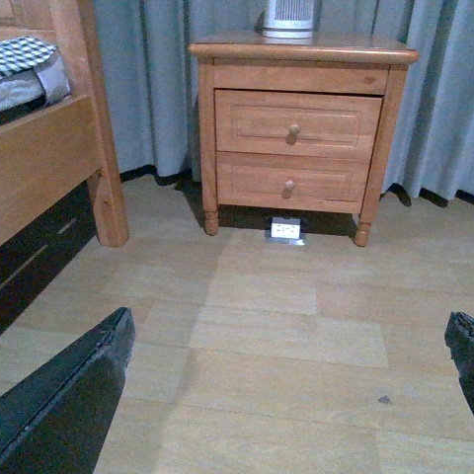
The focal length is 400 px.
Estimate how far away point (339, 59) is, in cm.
81.4
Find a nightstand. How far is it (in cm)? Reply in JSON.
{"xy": [298, 113], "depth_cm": 89.7}
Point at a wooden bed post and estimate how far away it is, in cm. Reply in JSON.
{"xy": [72, 15], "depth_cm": 75.2}
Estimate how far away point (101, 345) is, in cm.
8.3
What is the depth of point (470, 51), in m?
1.075
